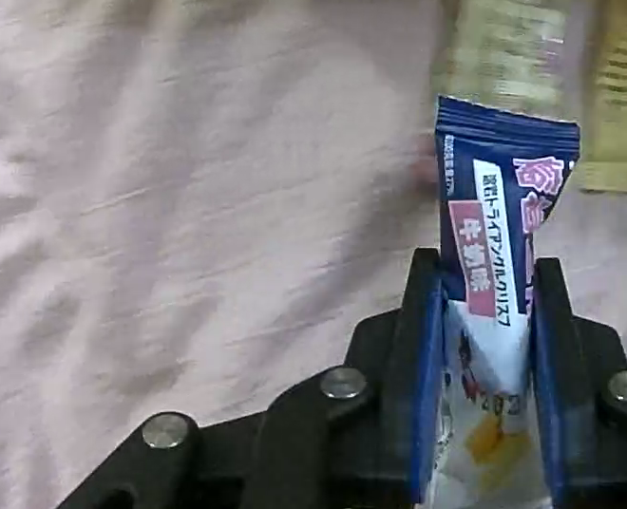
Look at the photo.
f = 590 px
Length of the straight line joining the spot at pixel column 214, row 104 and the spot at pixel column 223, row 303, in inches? 2in
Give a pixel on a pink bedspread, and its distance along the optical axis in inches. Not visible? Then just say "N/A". column 101, row 134, 7in
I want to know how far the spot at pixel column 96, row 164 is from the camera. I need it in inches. 7in
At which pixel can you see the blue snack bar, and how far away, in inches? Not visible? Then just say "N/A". column 495, row 238, 4in
